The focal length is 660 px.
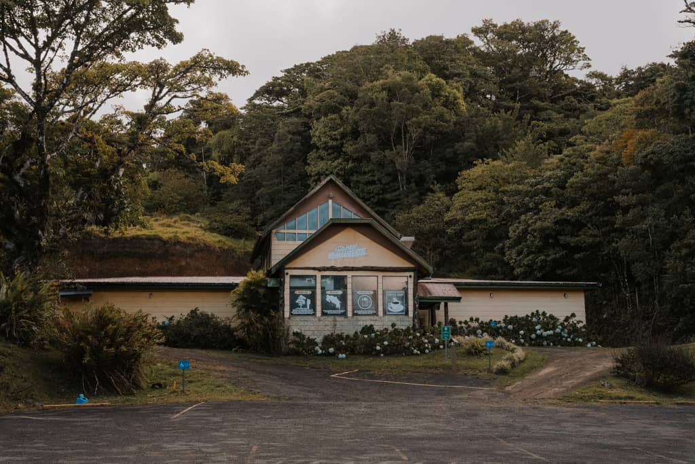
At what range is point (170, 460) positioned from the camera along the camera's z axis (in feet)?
30.1

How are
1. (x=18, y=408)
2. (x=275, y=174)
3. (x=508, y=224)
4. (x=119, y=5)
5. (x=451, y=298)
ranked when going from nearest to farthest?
1. (x=18, y=408)
2. (x=119, y=5)
3. (x=451, y=298)
4. (x=508, y=224)
5. (x=275, y=174)

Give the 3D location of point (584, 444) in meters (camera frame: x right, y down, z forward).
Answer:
(3.79, 3.40, 10.59)

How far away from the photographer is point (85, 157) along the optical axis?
83.4ft

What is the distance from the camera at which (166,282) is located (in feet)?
94.0

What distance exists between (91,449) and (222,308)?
19648 millimetres

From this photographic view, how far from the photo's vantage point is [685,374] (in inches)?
657

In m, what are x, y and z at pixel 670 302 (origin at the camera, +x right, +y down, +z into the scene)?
(15.58, 3.40, 31.89)

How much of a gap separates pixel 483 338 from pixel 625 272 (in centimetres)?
1333

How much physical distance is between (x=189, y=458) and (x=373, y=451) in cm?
271

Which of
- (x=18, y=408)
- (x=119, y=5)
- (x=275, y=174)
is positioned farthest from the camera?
(x=275, y=174)

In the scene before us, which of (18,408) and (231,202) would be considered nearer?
(18,408)

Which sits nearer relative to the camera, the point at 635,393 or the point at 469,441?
the point at 469,441

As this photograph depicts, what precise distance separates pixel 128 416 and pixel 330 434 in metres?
4.75

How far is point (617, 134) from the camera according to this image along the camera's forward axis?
39188mm

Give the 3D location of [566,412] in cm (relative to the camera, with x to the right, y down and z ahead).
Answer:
(484, 398, 1465)

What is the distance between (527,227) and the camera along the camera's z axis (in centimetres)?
4038

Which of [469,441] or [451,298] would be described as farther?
[451,298]

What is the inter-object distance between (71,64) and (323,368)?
43.7 ft

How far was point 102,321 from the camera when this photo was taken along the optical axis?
1667 cm

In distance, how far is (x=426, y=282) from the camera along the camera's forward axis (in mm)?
30359

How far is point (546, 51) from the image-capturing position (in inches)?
2911

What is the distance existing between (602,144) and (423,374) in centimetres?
2451
